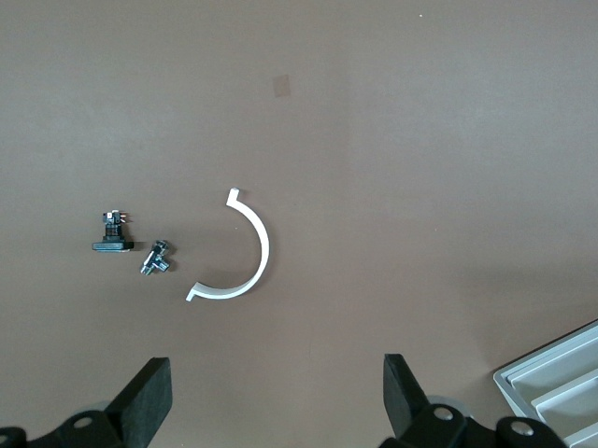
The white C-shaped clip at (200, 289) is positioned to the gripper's left.
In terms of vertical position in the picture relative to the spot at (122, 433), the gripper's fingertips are further up.
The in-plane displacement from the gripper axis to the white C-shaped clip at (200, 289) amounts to 152 millimetres to the left and 72 millimetres down.
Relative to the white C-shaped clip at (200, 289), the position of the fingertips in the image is lower.
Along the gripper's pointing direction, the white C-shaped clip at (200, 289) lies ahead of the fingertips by 407 millimetres.
